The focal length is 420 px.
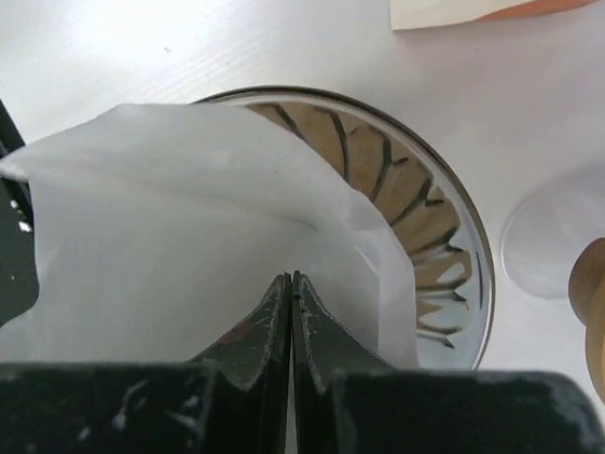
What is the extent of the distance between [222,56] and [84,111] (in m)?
0.106

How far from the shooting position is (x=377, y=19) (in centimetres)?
27.3

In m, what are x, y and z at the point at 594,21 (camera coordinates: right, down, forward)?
(0.186, -0.131, 0.265)

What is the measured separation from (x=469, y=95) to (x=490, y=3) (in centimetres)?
5.7

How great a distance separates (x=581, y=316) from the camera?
223 millimetres

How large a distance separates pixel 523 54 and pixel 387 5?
9.4 cm

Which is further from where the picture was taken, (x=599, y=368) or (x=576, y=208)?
(x=576, y=208)

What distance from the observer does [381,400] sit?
3.2 centimetres

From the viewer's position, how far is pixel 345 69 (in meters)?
0.280

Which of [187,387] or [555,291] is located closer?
[187,387]

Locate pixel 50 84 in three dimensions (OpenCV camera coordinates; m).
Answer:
(-0.177, -0.100, 0.293)

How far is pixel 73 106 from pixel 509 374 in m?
0.331

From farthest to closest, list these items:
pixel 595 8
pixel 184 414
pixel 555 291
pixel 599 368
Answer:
1. pixel 555 291
2. pixel 595 8
3. pixel 599 368
4. pixel 184 414

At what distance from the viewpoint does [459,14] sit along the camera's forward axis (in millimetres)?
269

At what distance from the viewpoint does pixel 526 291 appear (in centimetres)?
30.7

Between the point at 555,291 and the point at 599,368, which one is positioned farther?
the point at 555,291

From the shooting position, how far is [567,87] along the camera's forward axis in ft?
0.903

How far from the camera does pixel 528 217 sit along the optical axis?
0.295 meters

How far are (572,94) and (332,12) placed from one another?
6.57 inches

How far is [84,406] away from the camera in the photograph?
31 mm

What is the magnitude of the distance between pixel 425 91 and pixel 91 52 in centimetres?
22.9

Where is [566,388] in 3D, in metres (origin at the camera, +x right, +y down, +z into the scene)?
(0.021, 0.013, 0.033)

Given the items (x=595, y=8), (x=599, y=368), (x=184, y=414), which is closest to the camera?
(x=184, y=414)
